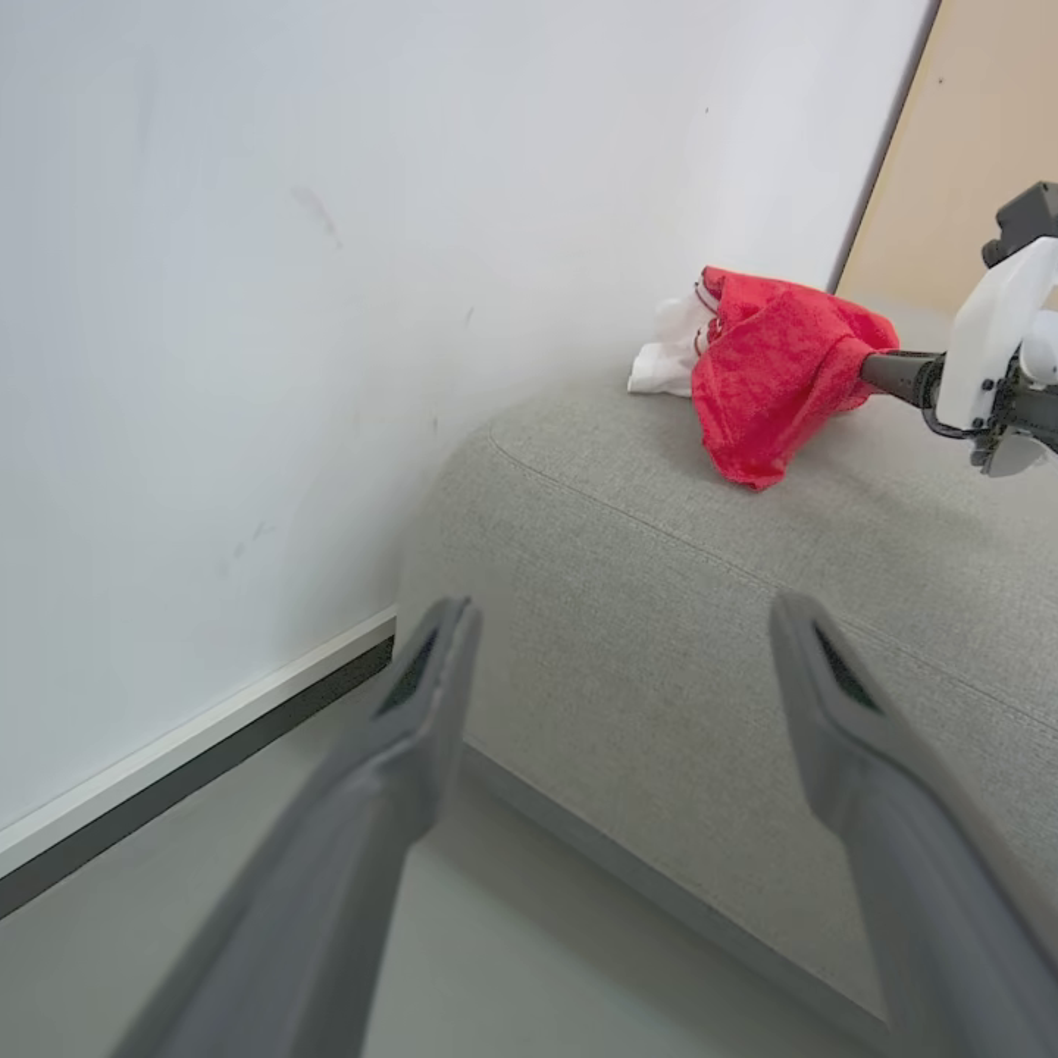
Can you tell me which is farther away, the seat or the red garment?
red garment

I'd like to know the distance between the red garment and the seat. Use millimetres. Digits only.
211

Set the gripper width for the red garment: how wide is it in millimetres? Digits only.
110

